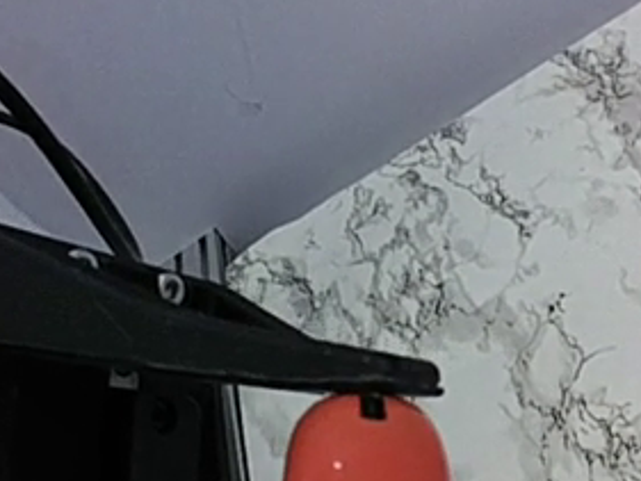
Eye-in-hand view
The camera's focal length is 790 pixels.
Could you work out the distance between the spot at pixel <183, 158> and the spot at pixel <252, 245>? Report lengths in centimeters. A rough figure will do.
Best guess: 10 cm.
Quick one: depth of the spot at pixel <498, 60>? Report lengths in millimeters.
About 700 mm.
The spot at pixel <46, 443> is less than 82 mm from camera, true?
nope
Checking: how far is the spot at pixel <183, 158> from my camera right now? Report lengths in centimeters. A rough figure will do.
Around 70 cm.
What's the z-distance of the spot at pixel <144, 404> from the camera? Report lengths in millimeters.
The camera is 163 mm from the spot at pixel <144, 404>.
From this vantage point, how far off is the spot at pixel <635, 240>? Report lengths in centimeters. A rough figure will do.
Depth: 44 cm.
